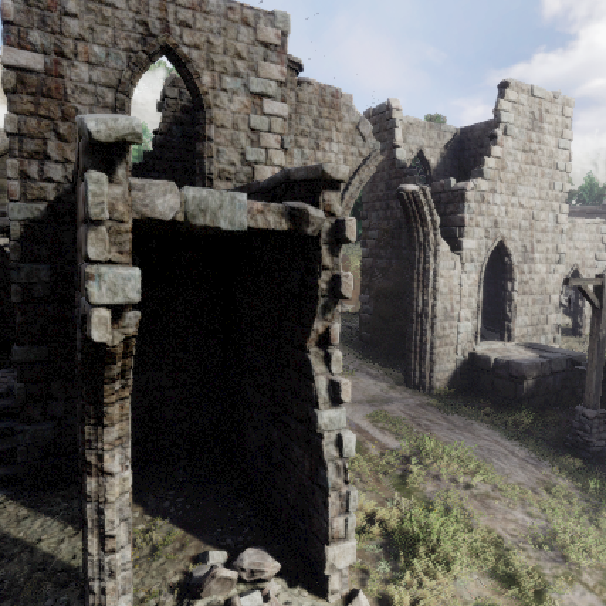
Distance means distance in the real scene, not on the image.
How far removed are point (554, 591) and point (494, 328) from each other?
14456 millimetres

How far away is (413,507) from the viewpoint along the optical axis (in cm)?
942

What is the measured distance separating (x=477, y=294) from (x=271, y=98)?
390 inches

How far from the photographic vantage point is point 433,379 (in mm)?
15325

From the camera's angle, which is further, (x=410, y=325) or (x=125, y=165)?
(x=410, y=325)

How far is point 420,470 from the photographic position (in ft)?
34.3

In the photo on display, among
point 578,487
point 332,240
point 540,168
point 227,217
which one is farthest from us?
point 540,168

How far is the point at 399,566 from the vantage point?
7.87 meters

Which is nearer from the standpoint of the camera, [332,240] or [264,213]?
[264,213]

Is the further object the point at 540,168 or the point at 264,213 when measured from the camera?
the point at 540,168

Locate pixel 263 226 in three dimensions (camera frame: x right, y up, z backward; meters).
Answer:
(-0.53, 1.06, -6.22)

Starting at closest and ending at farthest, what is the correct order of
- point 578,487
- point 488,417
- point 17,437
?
point 17,437 → point 578,487 → point 488,417

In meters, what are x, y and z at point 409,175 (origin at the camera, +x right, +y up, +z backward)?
(4.29, 5.15, -17.95)

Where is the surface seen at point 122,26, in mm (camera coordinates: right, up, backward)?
(-3819, 5907, -9629)

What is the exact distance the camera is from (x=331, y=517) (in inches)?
275

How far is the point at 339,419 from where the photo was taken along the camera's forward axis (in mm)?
7187

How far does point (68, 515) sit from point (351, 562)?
5.57 meters

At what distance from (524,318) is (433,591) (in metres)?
13.0

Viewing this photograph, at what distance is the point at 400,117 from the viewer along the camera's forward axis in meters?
18.7

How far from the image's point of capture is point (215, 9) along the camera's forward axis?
1045cm

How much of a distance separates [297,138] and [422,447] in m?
8.56

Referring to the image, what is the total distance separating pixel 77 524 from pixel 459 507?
290 inches

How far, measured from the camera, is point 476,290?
16182 millimetres
